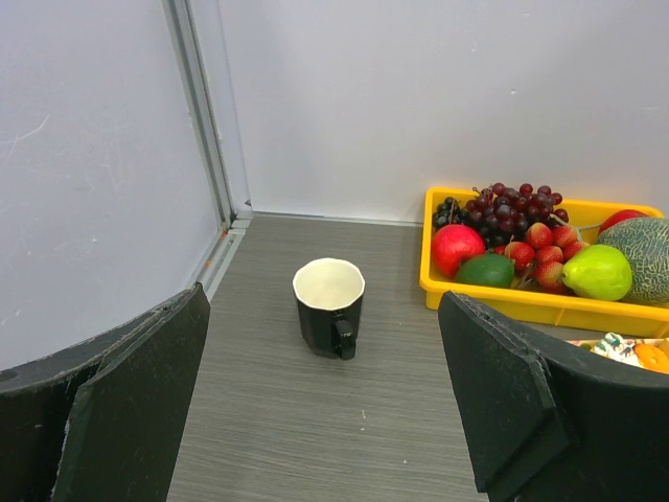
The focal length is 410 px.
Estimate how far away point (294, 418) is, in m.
0.46
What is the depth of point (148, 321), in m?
0.11
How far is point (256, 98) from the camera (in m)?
0.66
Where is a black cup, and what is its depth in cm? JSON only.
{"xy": [328, 287], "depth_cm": 51.1}
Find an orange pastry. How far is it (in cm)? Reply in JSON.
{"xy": [653, 360], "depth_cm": 48.7}
